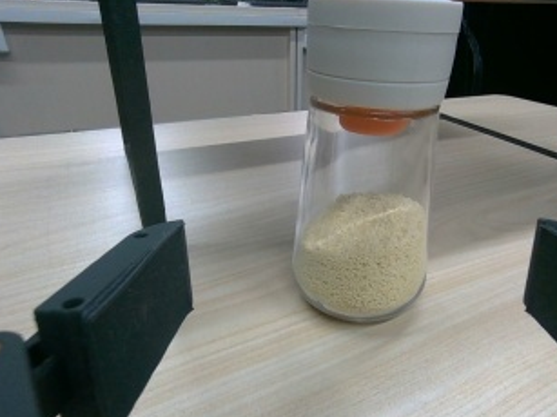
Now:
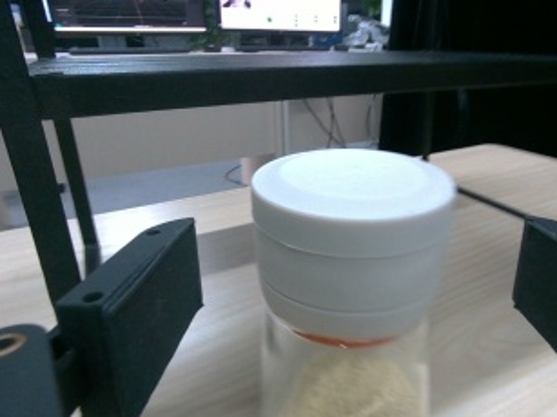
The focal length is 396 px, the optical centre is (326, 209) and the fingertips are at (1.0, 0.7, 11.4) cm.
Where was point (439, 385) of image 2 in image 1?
[439, 242]
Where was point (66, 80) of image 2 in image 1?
out of view
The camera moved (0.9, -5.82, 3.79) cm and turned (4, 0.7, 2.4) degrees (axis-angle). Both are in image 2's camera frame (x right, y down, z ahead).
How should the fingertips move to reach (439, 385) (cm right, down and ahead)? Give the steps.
In image 1: (439, 242)
Lens distortion: small
With the camera's turn undone = (439, 242) rotated by (-4, -0.7, -2.4) degrees = (437, 265)
Parallax in y = 265 - 385 = -120 px
Pixels from centre = 265 - 209 = 56 px
Depth = (focal length * move down - pixels from centre * move ahead) / parallax = (396 * (-5.82) - 56 * 3.79) / (-120) = (-2304.72 - 212.24) / (-120) = -2516.96 / (-120) = 21.0 cm
Right of the camera = (x - centre x) * depth / focal length = (439 - 326) * 21.0 / 396 = 6.0 cm
Down from the camera = (y - centre y) * depth / focal length = (385 - 209) * 21.0 / 396 = 9.3 cm
From the fingertips = (right, down, depth) - fingertips = (6.0, 9.3, 21.0) - (1.0, 0.7, 11.4) = (5.0, 8.6, 9.6) cm
Between the fingers? no
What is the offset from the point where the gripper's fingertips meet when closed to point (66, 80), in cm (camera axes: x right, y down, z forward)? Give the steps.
In image 1: out of view, so can't triangulate
Estimated depth ≈ 15.2 cm
Right of the camera = (x - centre x) * depth / focal length = (66 - 326) * 15.2 / 396 = -10.0 cm
Down from the camera = (y - centre y) * depth / focal length = (80 - 209) * 15.2 / 396 = -5.0 cm
From the fingertips = (right, down, depth) - fingertips = (-10.0, -5.0, 15.2) - (1.0, 0.7, 11.4) = (-11.0, -5.7, 3.8) cm
Between the fingers? no
